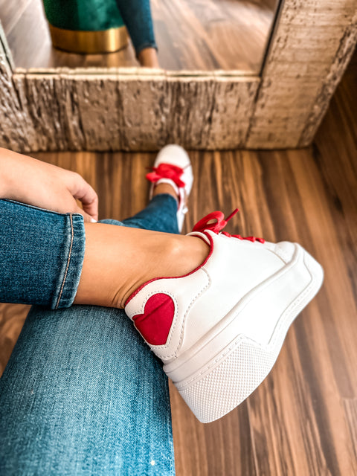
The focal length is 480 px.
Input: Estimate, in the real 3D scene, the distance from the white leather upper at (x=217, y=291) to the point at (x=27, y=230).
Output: 8.6 inches
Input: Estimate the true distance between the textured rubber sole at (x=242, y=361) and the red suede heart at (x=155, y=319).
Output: 4.3 inches
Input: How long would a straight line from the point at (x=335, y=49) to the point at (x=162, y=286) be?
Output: 21.5 inches
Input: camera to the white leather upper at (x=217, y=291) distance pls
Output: 21.6 inches
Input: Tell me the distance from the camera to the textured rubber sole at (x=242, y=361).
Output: 21.3 inches
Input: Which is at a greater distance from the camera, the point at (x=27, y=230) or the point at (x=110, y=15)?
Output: the point at (x=110, y=15)
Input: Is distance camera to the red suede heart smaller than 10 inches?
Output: no
